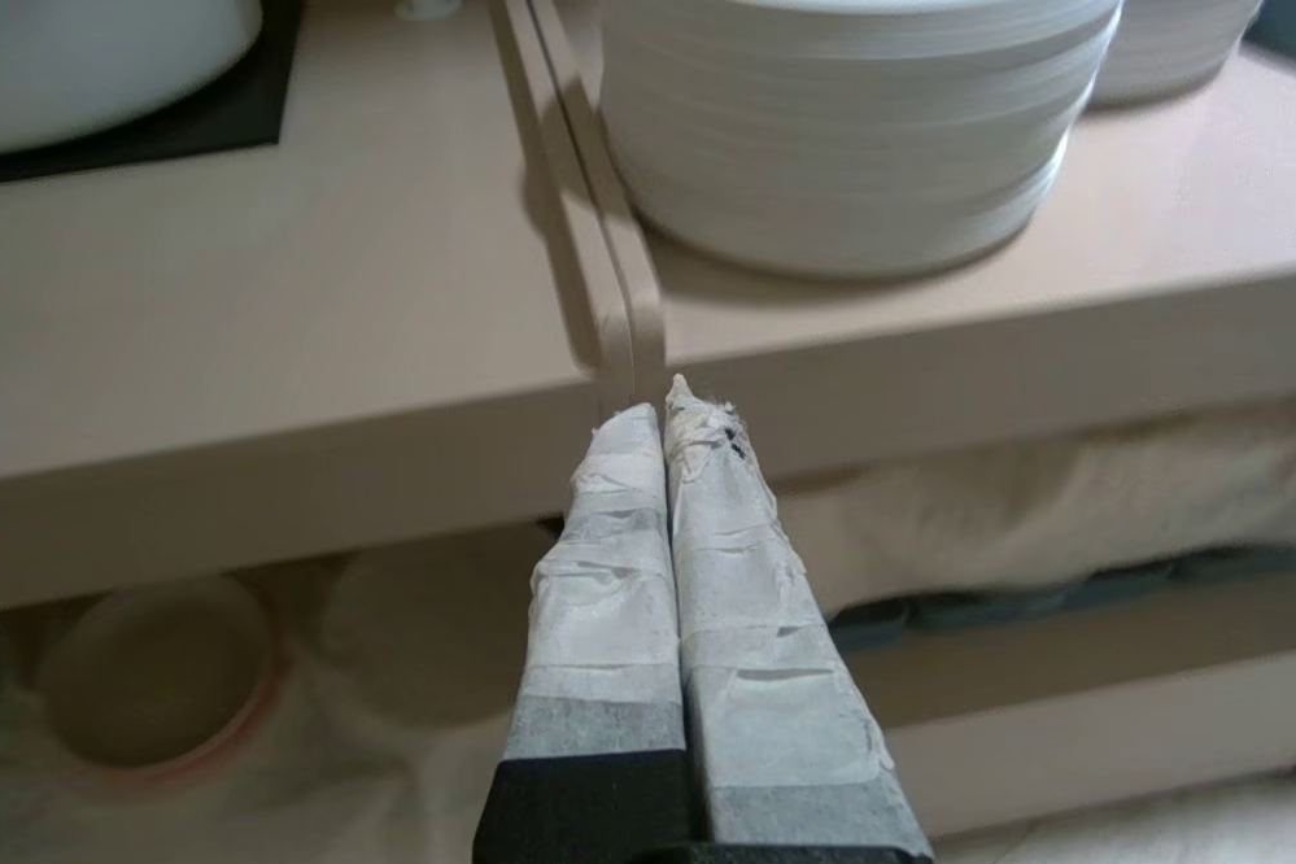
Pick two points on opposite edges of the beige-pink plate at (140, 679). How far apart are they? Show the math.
Physical size ≈ 21.0 cm
Edge pixels: (42, 700), (285, 650)
Size in pixels = √((285 − 42)² + (700 − 650)²) = 248 px
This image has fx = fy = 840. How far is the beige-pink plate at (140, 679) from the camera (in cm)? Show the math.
Distance = focal length × physical size ÷ size in pixels = 840 × 21.0 ÷ 248 = 71.1 cm
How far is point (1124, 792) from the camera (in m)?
1.024
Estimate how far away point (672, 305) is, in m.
0.394
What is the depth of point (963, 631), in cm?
80.2
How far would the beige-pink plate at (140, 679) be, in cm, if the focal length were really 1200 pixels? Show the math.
Distance = focal length × physical size ÷ size in pixels = 1200 × 21.0 ÷ 248 = 101.6 cm
